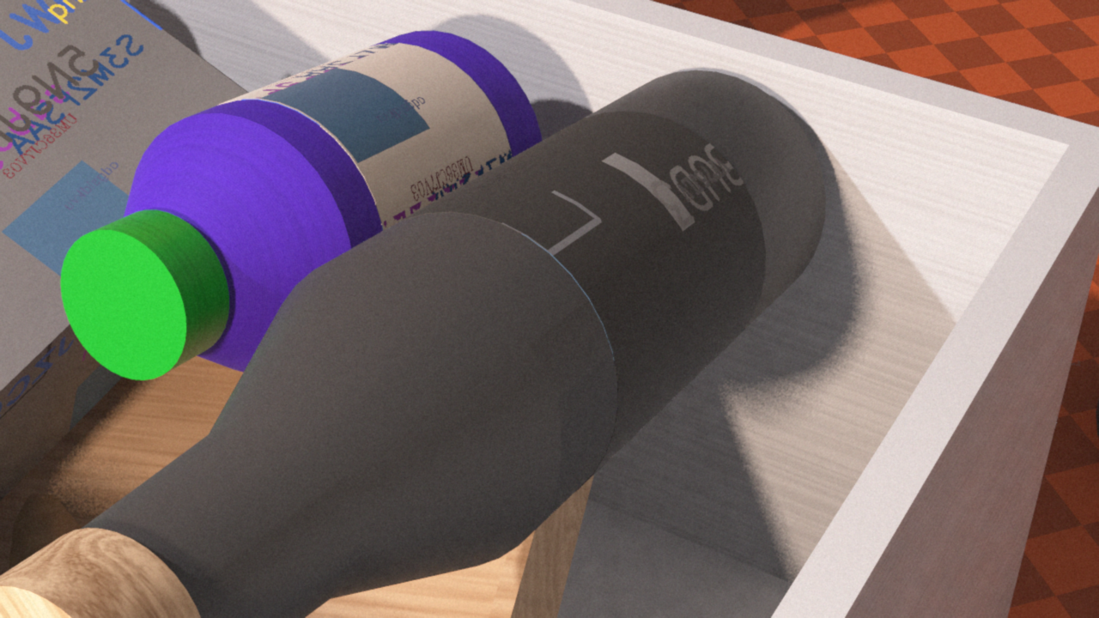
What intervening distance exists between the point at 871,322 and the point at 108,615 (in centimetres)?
25.0

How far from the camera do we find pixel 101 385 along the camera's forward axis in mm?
445

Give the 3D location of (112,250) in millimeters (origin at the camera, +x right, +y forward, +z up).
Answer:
(-81, 325, 11)

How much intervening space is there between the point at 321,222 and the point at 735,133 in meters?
0.096

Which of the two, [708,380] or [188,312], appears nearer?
[188,312]

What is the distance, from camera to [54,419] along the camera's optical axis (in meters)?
0.426

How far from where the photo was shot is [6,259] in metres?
0.388

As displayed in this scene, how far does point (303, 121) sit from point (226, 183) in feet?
0.076

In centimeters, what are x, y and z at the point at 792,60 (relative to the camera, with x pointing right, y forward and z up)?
(5.6, 40.2, 5.7)

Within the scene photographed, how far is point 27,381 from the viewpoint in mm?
385

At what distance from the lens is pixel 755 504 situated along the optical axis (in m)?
0.490

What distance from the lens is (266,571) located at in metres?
0.248

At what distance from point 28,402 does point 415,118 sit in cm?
11.1

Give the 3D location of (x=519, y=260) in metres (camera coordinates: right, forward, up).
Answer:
(-0.005, 0.303, 0.008)

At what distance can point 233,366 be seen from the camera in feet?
1.179

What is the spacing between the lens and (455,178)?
378 millimetres

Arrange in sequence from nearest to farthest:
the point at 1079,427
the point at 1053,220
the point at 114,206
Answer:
the point at 1053,220
the point at 114,206
the point at 1079,427

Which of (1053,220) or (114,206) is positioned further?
(114,206)

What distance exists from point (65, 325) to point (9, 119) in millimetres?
55

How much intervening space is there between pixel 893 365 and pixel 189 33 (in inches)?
8.68

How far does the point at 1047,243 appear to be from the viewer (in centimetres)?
34.9

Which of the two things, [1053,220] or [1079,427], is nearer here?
[1053,220]

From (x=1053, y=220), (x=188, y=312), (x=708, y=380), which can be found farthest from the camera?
(x=708, y=380)
